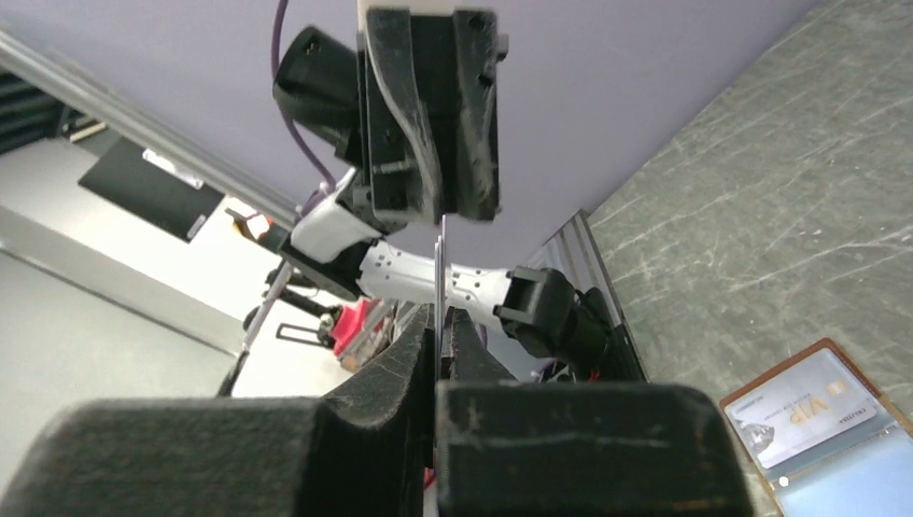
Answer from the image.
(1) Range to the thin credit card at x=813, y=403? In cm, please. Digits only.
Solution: 34.7
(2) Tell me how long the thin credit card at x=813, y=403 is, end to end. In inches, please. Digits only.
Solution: 3.6
